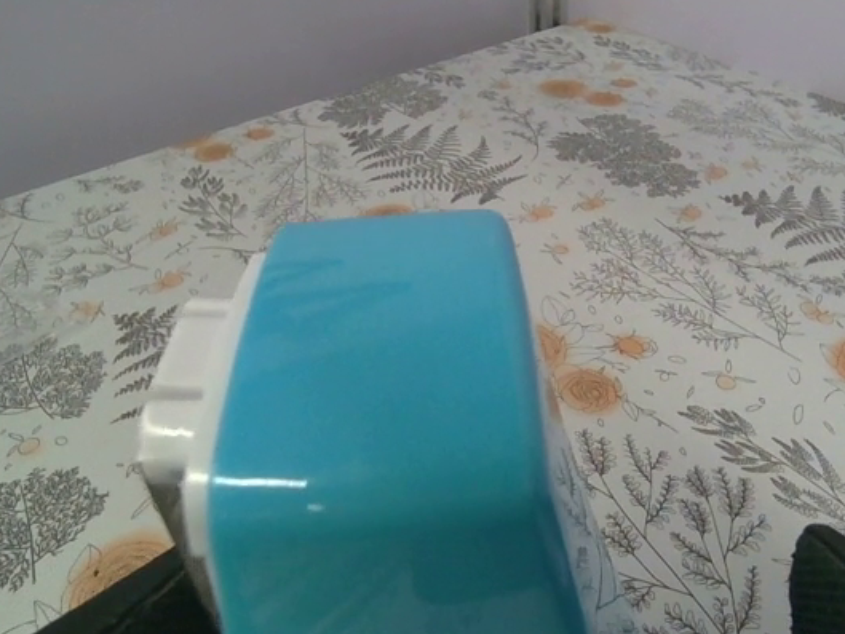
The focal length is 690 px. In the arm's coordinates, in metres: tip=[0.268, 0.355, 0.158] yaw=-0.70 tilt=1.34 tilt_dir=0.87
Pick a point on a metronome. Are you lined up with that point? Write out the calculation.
Metronome: pixel (379, 452)
Going straight down, the gripper lands at: (519, 574)
Offset right in the image ≈ -0.009 m
Offset up in the image ≈ -0.020 m (measured parallel to the ground, though from here the point appears above the landing spot)
Image right, in the arm's axes = (cos(yaw), sin(yaw)) = (cos(-0.70), sin(-0.70)) = (0.765, -0.644)
Image up, in the arm's axes = (-sin(yaw), cos(yaw)) = (0.644, 0.765)
Move = offset right × image right + offset up × image up = -0.009 × (0.765, -0.644) + (-0.020) × (0.644, 0.765) = (-0.020, -0.010) m
New position = tip + move = (0.268, 0.355) + (-0.020, -0.010) = (0.248, 0.345) m
Distance to move = √((-0.020)² + (-0.010)²) = 0.022 m
Lined up (within 0.02 m)? 0.022 ≥ 0.02, so no
